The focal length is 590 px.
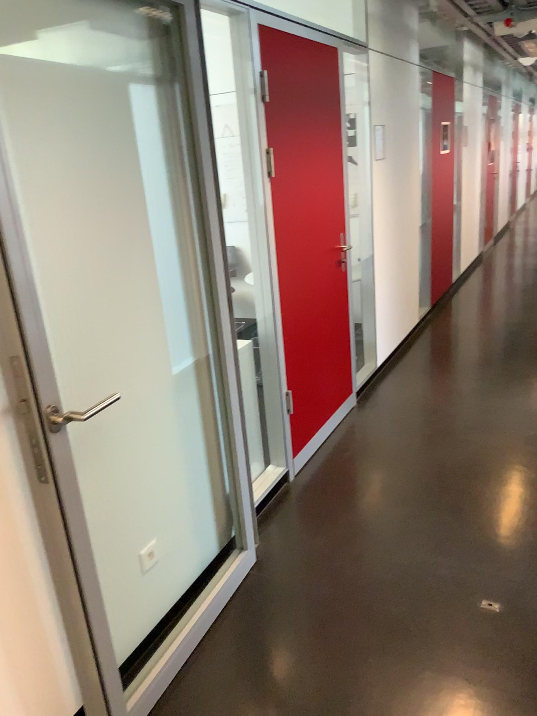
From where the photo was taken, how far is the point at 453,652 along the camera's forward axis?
6.35 ft

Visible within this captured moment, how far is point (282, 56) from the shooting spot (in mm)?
2678

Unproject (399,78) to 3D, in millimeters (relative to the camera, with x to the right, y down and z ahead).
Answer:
(988, -2024, 4430)

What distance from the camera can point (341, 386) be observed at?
3.73 m

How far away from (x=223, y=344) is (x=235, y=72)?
3.71 ft

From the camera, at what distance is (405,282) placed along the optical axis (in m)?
4.99

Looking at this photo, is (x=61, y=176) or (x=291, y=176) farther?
(x=291, y=176)

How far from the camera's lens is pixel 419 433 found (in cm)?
342

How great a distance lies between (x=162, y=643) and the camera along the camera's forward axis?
6.42ft

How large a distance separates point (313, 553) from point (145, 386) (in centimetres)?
106

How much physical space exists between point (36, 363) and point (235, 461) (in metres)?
1.09

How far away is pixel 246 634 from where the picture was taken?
2076 mm

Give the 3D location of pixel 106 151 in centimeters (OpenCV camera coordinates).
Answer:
(-47, -58, 173)

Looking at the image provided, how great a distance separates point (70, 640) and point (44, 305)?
2.94 ft

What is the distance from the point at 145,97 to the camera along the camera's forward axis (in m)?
1.83

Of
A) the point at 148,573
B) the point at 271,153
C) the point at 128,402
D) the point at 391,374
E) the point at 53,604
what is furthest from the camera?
the point at 391,374

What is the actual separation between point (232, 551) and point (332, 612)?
1.56 feet

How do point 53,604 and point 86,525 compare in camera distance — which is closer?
point 53,604

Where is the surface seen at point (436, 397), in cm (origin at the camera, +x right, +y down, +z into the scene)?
(110, 31, 388)

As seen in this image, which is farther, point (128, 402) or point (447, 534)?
point (447, 534)

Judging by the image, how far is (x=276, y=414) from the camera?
2.95 metres

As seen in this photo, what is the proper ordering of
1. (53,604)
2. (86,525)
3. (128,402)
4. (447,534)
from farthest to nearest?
1. (447,534)
2. (128,402)
3. (86,525)
4. (53,604)

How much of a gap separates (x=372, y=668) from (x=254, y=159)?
1.98m
